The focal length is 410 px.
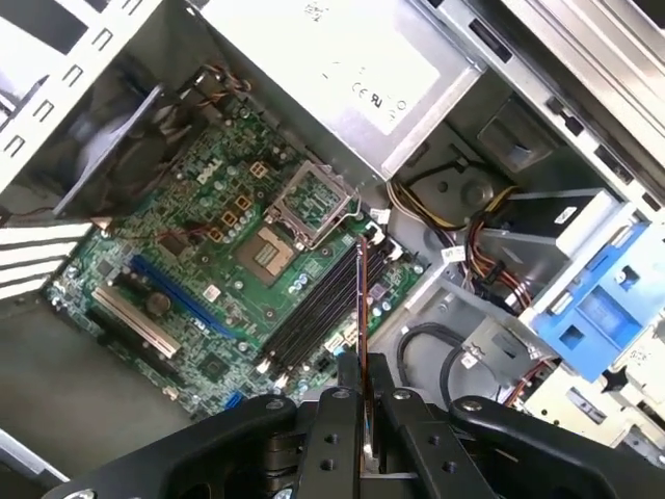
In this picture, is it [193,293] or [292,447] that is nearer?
[292,447]

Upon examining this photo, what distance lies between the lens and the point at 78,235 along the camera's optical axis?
34.2 centimetres

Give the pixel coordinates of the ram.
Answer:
(363,313)

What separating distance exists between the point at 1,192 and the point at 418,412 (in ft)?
0.713

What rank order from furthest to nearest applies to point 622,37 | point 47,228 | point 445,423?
point 47,228 → point 622,37 → point 445,423

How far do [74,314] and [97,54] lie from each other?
254 mm

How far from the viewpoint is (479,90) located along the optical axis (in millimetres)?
247

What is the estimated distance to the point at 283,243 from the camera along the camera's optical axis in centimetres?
35.9

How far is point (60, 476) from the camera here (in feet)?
0.721

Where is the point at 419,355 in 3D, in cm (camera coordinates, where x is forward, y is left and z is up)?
(39.5, -8.3, -9.7)

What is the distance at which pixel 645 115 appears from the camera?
20.2 centimetres

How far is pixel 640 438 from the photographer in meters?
0.242

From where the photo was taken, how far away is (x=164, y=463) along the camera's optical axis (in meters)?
0.082

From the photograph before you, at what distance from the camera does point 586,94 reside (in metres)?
0.202

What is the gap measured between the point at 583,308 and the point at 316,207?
216mm

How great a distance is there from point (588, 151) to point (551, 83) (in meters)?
0.041

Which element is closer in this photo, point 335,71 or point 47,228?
point 335,71

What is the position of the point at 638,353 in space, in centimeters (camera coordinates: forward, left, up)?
(23.2, -17.5, -5.7)
